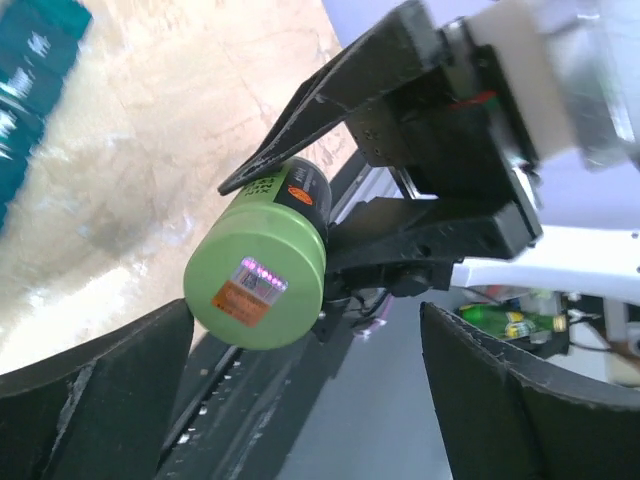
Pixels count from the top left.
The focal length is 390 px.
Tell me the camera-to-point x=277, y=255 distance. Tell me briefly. Around 13 cm.
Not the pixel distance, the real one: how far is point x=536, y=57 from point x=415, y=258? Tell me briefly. 9 cm
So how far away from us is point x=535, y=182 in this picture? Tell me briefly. Roughly 16 cm.
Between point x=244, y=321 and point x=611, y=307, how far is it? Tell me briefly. roughly 63 cm
